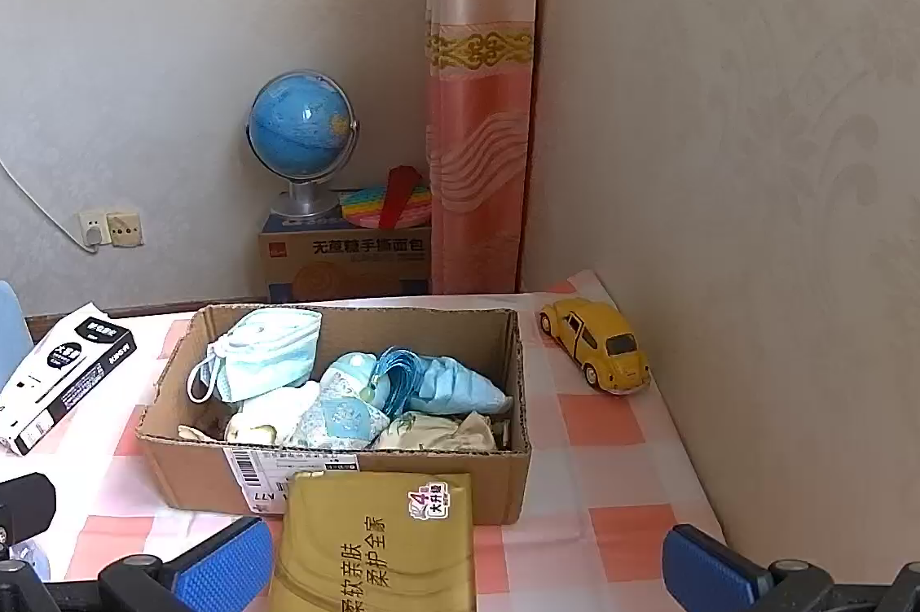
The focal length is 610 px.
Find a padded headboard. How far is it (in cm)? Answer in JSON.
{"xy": [899, 235], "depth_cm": 20.2}
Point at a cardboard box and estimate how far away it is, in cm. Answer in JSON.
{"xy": [206, 463], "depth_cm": 32.0}
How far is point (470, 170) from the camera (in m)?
0.87
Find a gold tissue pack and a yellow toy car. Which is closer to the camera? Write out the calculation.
Gold tissue pack: pixel (381, 577), depth: about 26.1 cm
Yellow toy car: pixel (597, 345), depth: about 45.5 cm
Depths: 26.1 < 45.5
Closer to the camera: gold tissue pack
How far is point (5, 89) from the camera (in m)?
0.96
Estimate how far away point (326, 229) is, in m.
1.09
